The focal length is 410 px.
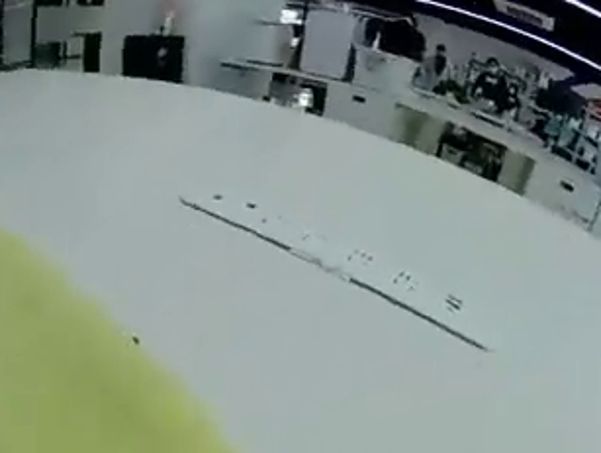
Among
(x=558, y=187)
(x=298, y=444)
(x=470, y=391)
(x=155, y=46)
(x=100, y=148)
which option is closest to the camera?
(x=298, y=444)

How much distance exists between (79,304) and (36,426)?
0.297 ft

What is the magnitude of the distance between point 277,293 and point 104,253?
0.126 meters

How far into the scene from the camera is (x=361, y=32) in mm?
2196

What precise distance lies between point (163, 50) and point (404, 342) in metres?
2.500

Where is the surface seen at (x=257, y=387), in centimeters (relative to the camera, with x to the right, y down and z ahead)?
(-2.0, 8.0, 19.5)

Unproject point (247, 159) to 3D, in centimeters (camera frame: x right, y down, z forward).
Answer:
(-6.5, -8.6, 52.5)

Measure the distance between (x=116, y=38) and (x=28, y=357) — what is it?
10.036 feet

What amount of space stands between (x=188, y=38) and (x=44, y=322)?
2.588m

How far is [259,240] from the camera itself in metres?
0.339

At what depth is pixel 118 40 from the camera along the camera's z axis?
102.13 inches

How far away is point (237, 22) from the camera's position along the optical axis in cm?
265.5

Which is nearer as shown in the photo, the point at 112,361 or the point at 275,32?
the point at 112,361

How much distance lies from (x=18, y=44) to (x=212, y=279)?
20.860 feet

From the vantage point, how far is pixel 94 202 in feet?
1.118

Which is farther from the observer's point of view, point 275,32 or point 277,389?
point 275,32

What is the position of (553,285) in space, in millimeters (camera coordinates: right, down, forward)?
(297, 52, 414)

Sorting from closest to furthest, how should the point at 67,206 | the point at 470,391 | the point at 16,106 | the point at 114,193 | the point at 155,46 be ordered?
the point at 470,391, the point at 67,206, the point at 114,193, the point at 16,106, the point at 155,46

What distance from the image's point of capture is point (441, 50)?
574.1 cm

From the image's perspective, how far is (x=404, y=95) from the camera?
223.4cm

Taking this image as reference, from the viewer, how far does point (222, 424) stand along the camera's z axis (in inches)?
6.64

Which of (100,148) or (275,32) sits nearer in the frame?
(100,148)

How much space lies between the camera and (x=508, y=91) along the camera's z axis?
4.830 metres
